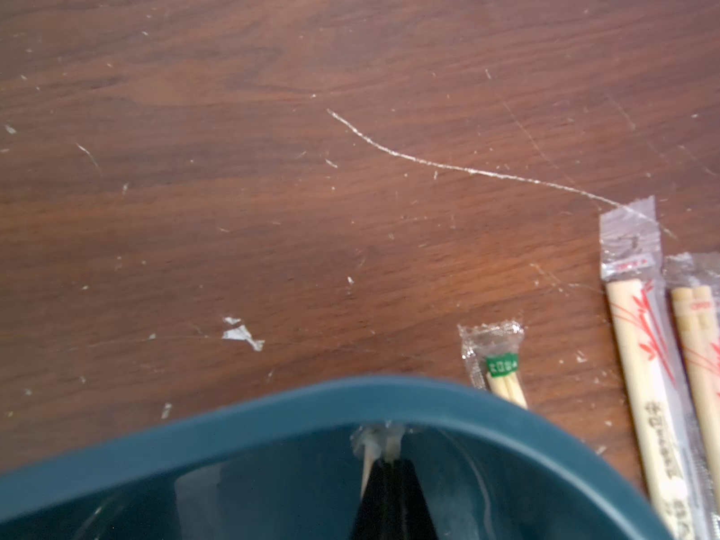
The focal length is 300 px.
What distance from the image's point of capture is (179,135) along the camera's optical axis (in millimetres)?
121

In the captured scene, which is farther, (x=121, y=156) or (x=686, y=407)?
(x=121, y=156)

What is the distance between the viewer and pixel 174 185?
4.64 inches

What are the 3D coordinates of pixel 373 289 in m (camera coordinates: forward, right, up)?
(0.106, 0.005, -0.007)

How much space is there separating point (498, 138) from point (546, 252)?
44mm

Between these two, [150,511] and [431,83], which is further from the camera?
[431,83]

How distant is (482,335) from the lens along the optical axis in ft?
0.330

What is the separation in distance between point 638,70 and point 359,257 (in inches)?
5.09

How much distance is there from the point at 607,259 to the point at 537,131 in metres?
0.052

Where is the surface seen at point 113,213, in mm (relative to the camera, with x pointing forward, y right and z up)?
(117, -86, 18)

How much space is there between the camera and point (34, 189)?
4.76 inches

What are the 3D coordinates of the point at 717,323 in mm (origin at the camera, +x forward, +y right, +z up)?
(94, 126, -17)

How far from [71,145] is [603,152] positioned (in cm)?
19.5

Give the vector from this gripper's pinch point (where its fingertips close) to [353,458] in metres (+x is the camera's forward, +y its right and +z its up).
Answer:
(0.004, -0.011, 0.000)

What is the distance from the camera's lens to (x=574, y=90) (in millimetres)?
114

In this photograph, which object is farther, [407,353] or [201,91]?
[201,91]

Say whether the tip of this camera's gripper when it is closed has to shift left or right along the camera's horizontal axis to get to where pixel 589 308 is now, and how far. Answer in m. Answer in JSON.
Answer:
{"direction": "right", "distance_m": 0.073}

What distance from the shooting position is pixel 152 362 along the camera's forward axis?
0.107 m

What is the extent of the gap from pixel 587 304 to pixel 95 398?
17.0 cm

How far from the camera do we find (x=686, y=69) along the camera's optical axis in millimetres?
113

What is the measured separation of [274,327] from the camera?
0.107 m

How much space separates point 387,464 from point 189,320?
79 mm

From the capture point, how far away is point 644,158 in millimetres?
108

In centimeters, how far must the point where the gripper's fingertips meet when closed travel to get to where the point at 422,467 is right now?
1.3
